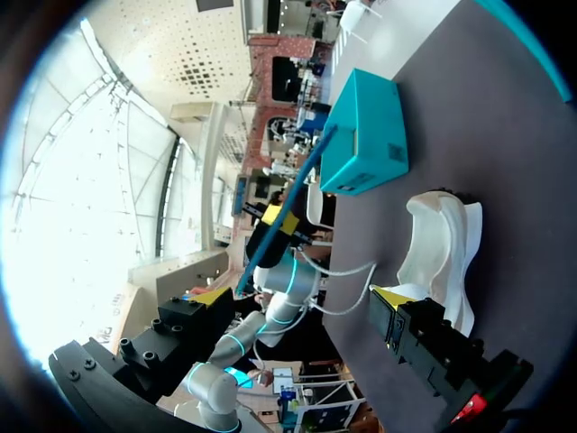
<question>How do the shoe seen at x=442, y=244 and point x=262, y=85 compare, which is closer to the camera?</question>
<answer>the shoe seen at x=442, y=244</answer>
<question>How do point x=449, y=291 and point x=163, y=143 compare, which is closer to the camera?</question>
<answer>point x=449, y=291</answer>
<question>How do point x=440, y=292 and point x=330, y=212 compare, which is closer to the camera?</question>
<answer>point x=440, y=292</answer>
<question>How do point x=436, y=264 and point x=169, y=123 compare, which is closer to the camera?</question>
<answer>point x=436, y=264</answer>
<question>Can you estimate how far the shoe seen at x=442, y=244 is from point x=262, y=85?</question>
<answer>7050 mm</answer>
